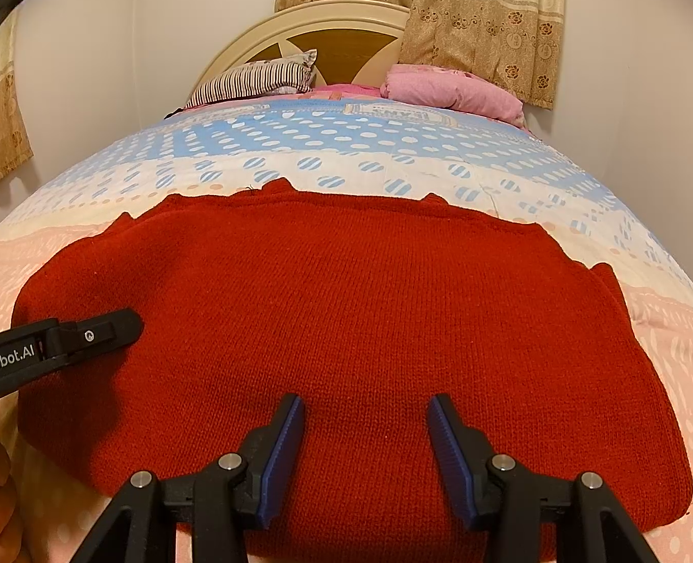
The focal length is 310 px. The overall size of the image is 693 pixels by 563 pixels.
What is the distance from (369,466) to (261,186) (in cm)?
28.5

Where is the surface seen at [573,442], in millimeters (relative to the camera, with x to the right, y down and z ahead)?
(86, 59, 84)

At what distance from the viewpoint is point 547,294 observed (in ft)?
0.501

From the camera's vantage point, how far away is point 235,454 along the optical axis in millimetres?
75

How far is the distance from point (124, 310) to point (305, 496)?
126 mm

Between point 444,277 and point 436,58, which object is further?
point 436,58

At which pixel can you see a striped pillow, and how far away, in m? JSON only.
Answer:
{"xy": [259, 81], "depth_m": 1.211}

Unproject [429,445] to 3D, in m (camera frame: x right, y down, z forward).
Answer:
(0.029, 0.056, 0.095)

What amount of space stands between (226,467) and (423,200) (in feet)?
0.853

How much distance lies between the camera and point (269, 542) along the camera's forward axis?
7.3 centimetres

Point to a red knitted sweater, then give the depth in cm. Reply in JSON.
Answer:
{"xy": [361, 326], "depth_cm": 14.1}

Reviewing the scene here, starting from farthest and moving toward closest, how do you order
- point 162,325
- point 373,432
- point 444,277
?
1. point 444,277
2. point 162,325
3. point 373,432

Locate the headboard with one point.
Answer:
[341, 25]

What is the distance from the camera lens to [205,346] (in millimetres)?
133

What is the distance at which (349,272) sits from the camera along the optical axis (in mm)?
173

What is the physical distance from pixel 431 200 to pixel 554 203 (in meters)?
0.191

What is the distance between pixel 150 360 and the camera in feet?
0.412

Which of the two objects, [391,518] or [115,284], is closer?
[391,518]

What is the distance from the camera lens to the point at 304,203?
0.250 metres

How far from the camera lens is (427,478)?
8.6cm
